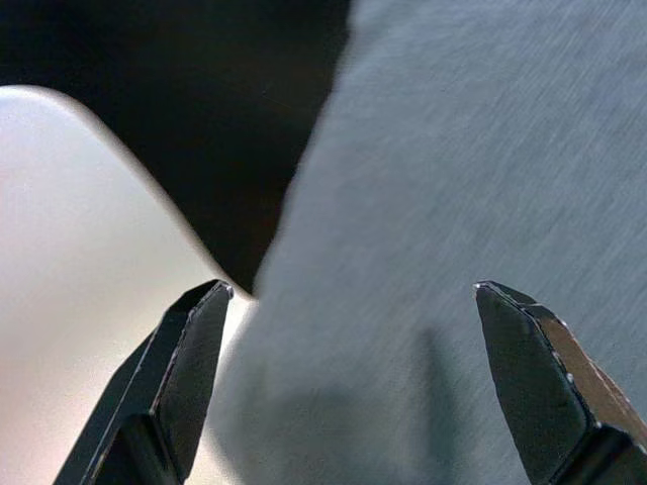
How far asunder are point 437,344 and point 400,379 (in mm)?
20

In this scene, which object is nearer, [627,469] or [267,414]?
[627,469]

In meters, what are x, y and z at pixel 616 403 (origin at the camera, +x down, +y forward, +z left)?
(0.027, 0.069, -0.048)

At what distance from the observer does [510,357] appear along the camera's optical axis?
0.306 ft

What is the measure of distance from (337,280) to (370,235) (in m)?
0.025

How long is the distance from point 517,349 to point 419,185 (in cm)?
9.5

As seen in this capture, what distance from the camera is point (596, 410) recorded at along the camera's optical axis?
2.62 inches

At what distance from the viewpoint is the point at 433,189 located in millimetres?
169

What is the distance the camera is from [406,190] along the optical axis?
0.175m

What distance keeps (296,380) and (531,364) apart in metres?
0.118

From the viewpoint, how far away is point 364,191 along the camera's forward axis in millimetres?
181

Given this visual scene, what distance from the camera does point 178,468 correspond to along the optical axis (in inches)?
2.92

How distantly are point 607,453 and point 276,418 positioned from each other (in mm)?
140

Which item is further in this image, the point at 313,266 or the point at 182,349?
the point at 313,266

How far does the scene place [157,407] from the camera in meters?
0.073

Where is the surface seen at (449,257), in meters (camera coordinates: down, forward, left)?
(0.006, 0.162, -0.048)

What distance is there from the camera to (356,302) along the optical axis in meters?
0.179

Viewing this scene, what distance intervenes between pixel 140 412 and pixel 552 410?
2.87 inches

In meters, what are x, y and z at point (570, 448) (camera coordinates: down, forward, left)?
(0.035, 0.071, -0.042)

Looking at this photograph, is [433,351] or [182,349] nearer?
[182,349]

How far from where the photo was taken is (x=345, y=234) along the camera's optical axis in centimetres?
18.7
